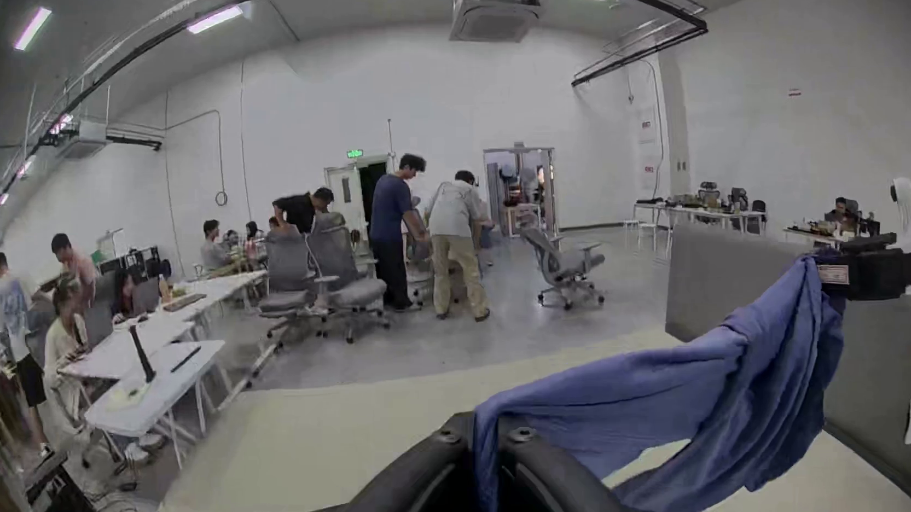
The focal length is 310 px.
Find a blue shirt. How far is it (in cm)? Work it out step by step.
Position in the image: (390, 199)
Endpoints: (388, 240), (394, 175)
Size in pixels = √((394 − 388)² + (240 − 175)²) = 65 px
Physical size ≈ 63.5 cm
Depth = focal length × physical size / size in pixels = 310 × 63.5 / 65 = 302.8 cm
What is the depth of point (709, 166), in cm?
570.7
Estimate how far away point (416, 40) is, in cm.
555.5
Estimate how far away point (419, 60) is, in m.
5.717
